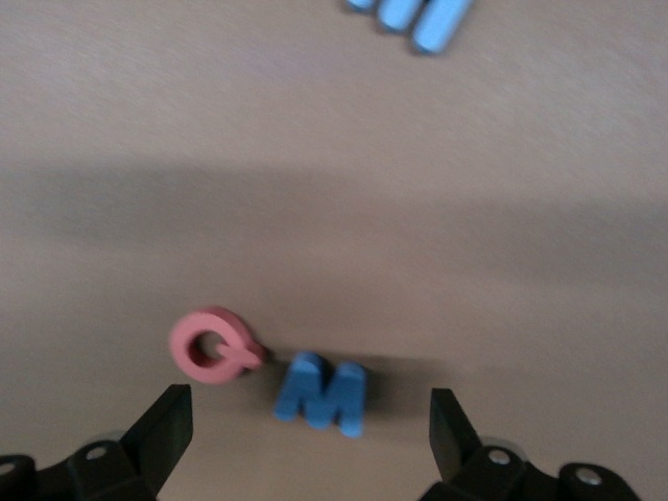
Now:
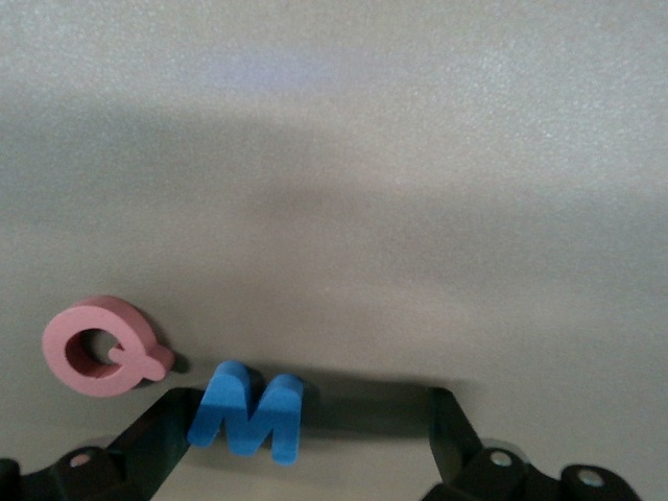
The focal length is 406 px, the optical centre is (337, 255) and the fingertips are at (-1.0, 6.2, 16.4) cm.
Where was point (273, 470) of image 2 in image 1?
[344, 441]
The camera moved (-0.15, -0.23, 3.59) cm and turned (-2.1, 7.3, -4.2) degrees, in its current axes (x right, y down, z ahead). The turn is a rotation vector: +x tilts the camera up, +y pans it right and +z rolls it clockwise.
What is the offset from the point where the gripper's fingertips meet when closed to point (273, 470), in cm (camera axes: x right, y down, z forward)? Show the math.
In image 1: (344, 441)
Lens distortion: small
Corrected for the turn = (344, 441) rotated by (2.1, -7.3, 4.2) degrees = (279, 423)
Shift in y = 423 − 470 = -47 px
Pixels from centre = 423 − 255 = 168 px
Depth = (focal length × move down − pixels from centre × move ahead) / shift = (406 × (-0.23) − 168 × 3.59) / (-47) = (-93.38 − 603.12) / (-47) = -696.5 / (-47) = 14.8 cm
Right of the camera = (x − centre x) × depth / focal length = (273 − 337) × 14.8 / 406 = -2.3 cm
Down from the camera = (y − centre y) × depth / focal length = (470 − 255) × 14.8 / 406 = 7.8 cm
Offset = (right, down, depth) − fingertips = (-2.3, 7.8, 14.8) − (-1.0, 6.2, 16.4) = (-1.3, 1.6, -1.6) cm
If I closed now, would that point be between the fingertips? maybe
